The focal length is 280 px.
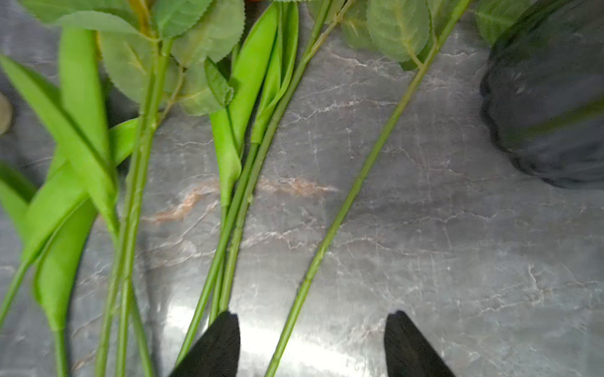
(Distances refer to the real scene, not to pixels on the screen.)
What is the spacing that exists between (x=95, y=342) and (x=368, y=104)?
229 millimetres

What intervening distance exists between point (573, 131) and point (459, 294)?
10.4cm

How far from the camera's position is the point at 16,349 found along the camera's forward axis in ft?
0.64

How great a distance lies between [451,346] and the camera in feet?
0.58

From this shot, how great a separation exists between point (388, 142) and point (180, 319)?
0.562 feet

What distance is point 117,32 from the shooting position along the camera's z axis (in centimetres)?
15.4

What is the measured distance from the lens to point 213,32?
0.16 meters

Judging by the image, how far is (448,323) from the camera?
177 millimetres

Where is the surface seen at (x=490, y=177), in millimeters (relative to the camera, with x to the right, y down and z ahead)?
(121, -7, 175)

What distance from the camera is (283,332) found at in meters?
0.18

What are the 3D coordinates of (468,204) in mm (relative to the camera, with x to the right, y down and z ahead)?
(106, 9, 176)

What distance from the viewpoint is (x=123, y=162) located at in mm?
188

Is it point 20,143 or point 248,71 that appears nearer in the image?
point 248,71

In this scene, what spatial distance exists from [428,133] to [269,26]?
11.7cm

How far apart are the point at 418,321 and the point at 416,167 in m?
0.09

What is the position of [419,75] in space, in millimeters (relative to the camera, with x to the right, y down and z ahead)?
(74, -67, 170)

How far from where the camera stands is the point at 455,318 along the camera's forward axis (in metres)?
0.18

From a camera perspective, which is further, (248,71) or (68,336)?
(68,336)

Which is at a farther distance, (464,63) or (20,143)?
(20,143)

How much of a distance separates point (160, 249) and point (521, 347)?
0.769ft

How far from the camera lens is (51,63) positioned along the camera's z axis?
0.19m
